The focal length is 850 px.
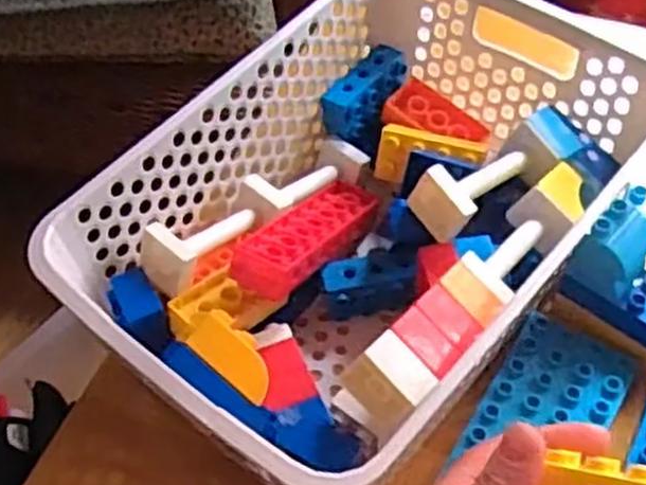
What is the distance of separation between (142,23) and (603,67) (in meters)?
0.51

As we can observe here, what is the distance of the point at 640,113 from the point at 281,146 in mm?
208

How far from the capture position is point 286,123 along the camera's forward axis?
523 mm

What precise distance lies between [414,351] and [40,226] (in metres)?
0.19

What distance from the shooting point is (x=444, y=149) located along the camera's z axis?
515mm

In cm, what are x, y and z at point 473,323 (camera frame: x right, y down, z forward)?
(7.0, 3.8, 39.5)

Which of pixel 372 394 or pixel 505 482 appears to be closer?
pixel 505 482

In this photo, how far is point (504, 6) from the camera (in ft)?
1.68

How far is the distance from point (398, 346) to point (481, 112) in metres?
0.24

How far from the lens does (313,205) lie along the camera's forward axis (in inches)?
20.02

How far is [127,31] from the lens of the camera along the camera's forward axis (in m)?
0.85

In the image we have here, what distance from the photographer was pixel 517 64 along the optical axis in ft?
1.74

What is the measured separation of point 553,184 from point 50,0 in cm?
56.6

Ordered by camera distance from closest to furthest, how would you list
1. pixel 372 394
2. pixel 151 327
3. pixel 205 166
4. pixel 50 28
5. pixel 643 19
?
pixel 372 394 < pixel 151 327 < pixel 205 166 < pixel 50 28 < pixel 643 19

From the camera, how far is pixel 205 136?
47.1 centimetres

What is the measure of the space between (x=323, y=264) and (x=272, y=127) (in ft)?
0.31

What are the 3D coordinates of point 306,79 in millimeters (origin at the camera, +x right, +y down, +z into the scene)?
(-10, -99, 520)

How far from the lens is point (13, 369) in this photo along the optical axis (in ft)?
2.46

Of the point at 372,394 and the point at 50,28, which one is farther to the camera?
the point at 50,28

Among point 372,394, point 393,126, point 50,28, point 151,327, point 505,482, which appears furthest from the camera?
point 50,28

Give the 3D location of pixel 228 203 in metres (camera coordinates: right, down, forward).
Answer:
(-0.057, -0.023, 0.506)

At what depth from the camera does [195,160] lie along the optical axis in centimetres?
47.2
